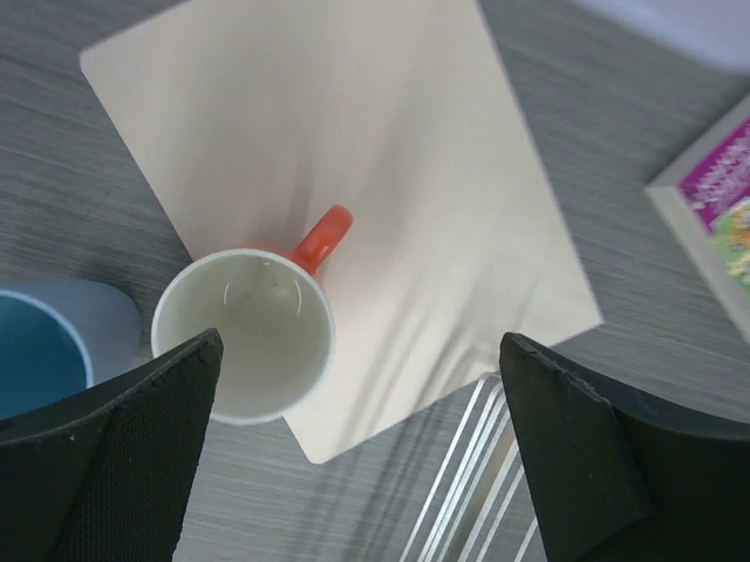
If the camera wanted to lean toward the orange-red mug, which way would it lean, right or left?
left
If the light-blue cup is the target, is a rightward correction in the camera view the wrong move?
yes
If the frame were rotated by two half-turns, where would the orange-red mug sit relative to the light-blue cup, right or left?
right
